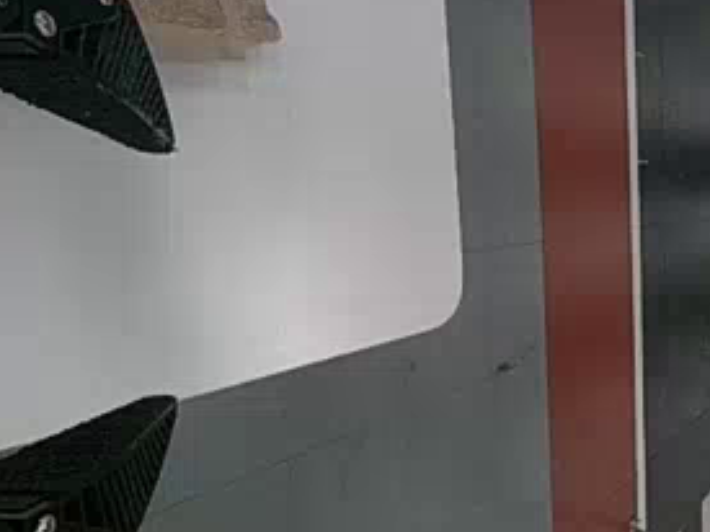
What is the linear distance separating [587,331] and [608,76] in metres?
1.138

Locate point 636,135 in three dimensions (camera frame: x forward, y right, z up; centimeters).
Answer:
(263.7, 136.4, 63.2)

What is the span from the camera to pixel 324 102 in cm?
36.3

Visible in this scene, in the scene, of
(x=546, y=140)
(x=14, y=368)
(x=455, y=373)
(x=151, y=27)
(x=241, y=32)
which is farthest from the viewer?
(x=546, y=140)

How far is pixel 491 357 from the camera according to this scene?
185.3cm

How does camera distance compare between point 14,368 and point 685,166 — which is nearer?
point 14,368

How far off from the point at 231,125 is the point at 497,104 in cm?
169.0

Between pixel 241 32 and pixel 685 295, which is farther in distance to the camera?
pixel 685 295

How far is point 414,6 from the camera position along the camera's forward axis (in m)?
0.418

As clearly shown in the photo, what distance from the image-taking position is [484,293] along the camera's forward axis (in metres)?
1.819

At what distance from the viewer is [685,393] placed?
3.148 m

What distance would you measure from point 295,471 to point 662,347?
2371 millimetres

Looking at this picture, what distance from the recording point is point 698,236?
10.710ft

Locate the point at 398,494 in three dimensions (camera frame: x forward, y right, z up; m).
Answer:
(1.562, 0.124, -0.644)

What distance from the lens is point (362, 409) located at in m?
1.469

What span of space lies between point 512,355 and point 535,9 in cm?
125.9

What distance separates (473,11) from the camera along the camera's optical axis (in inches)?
69.60

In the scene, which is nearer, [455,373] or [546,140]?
[455,373]

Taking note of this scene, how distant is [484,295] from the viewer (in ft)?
5.968

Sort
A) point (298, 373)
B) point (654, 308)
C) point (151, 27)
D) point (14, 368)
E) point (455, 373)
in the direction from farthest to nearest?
point (654, 308) → point (455, 373) → point (298, 373) → point (151, 27) → point (14, 368)

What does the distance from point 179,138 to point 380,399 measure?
1.293 m

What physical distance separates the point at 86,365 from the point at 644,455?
3.080m

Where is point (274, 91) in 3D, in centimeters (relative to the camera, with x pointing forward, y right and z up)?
(34.0, -4.8, 10.4)
